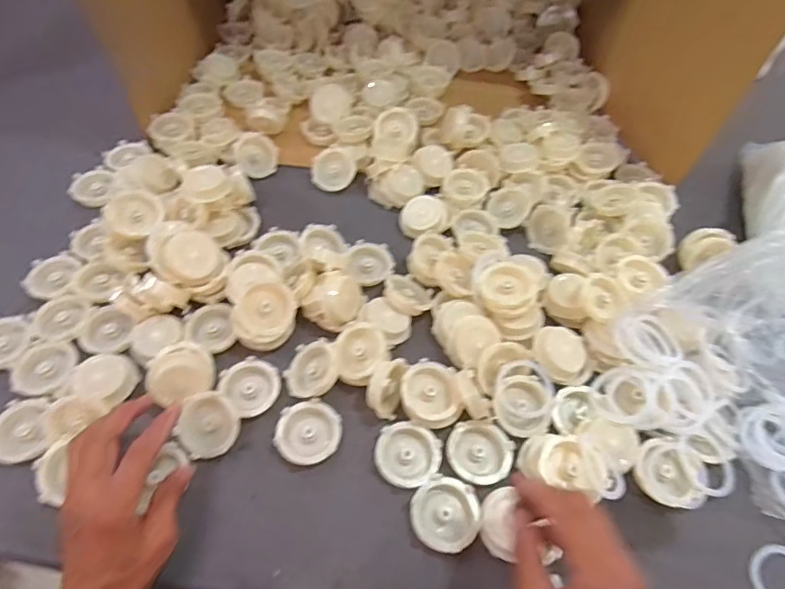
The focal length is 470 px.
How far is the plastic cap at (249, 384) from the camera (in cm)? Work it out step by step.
Edge pixels: (232, 404), (275, 367)
True size ≈ 5.7 cm
Apparent size = sqrt((275 - 232)^2 + (404 - 367)^2) = 57 px
Distance from the camera = focal length * true size / apparent size = 470 * 5.7 / 57 = 47.0 cm
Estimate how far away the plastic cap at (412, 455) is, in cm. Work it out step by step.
Edge pixels: (373, 455), (442, 455)
True size ≈ 6.4 cm
Apparent size = 442 - 373 = 69 px
Distance from the camera = focal length * true size / apparent size = 470 * 6.4 / 69 = 43.6 cm
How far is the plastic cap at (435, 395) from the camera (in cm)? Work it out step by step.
Edge pixels: (431, 361), (431, 429)
True size ≈ 6.6 cm
Apparent size = 429 - 361 = 68 px
Distance from the camera = focal length * true size / apparent size = 470 * 6.6 / 68 = 45.6 cm
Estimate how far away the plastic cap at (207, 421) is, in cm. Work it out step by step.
Edge pixels: (207, 391), (207, 459)
True size ≈ 6.4 cm
Apparent size = 459 - 391 = 68 px
Distance from the camera = focal length * true size / apparent size = 470 * 6.4 / 68 = 44.2 cm
